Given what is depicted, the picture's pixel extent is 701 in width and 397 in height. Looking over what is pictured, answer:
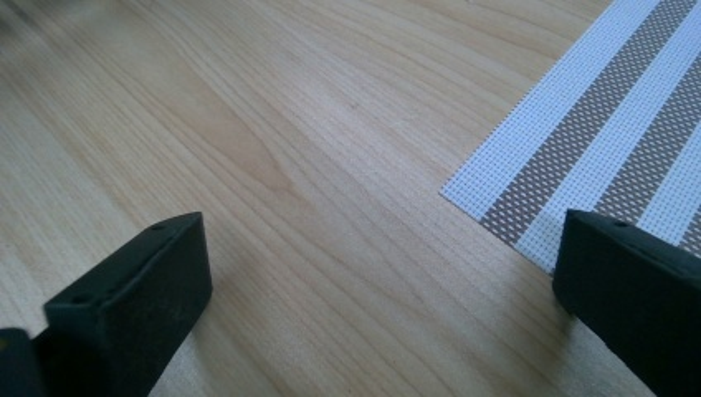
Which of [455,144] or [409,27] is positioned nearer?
[455,144]

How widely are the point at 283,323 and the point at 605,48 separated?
0.15 meters

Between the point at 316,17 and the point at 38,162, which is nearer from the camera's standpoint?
the point at 38,162

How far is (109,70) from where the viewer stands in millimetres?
130

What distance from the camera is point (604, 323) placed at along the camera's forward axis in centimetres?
7.0

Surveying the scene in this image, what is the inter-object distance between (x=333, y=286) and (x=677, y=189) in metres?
0.11

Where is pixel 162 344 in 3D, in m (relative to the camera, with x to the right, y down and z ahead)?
(-0.034, 0.027, 0.066)

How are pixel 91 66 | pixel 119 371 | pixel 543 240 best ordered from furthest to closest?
pixel 91 66 > pixel 543 240 > pixel 119 371

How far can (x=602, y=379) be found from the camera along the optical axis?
85 mm

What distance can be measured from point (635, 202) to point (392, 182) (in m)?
0.07

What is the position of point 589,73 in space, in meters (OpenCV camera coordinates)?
(0.087, -0.045, 0.129)

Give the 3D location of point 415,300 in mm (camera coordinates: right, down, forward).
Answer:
(17, 27, 93)

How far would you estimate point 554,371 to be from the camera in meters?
0.09

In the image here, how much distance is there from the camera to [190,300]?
0.07 m

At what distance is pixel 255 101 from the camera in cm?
12.3

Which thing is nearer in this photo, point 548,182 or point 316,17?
point 548,182

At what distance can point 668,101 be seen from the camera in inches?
4.86

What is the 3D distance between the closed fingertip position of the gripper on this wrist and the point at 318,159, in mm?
26

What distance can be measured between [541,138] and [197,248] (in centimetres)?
10.7

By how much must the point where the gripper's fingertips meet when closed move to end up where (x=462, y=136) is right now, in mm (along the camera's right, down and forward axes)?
(28, -27, 5)

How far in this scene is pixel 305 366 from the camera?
0.283 feet

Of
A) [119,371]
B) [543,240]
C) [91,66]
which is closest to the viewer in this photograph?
[119,371]

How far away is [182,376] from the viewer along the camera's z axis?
0.09 meters

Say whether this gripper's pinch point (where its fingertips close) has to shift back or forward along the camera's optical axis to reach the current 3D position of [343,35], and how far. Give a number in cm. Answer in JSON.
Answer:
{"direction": "forward", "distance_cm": 2.6}

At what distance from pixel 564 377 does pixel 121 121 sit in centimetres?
14.9

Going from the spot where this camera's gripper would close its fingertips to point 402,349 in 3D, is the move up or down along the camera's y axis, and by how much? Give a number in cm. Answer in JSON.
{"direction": "down", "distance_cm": 3.1}

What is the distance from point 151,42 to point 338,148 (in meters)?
0.09
